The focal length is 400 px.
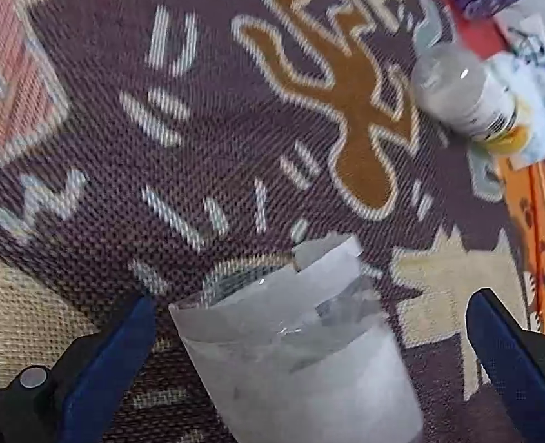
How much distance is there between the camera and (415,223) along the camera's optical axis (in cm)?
25.5

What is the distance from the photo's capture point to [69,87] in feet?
0.471

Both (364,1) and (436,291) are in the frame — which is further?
(364,1)

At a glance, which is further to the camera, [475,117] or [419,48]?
[419,48]

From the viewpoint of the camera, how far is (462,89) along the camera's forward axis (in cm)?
26.4

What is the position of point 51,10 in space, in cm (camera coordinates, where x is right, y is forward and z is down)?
(-10.5, 14.4, -9.3)

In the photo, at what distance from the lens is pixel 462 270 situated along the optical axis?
0.275 meters

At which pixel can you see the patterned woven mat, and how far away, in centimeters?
[51,157], 13.5 centimeters

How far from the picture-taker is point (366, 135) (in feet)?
0.815

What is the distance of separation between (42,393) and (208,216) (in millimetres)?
110

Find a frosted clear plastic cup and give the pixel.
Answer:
[309, 390]

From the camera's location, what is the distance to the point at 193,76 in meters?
0.182

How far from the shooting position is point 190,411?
14.4 centimetres

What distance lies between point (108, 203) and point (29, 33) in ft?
0.281

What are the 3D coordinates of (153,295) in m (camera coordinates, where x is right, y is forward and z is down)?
(-0.047, 0.149, 0.029)

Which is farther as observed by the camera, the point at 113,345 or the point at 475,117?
the point at 475,117

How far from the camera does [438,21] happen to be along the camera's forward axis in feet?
1.273

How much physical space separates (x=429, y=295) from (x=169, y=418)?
0.594ft
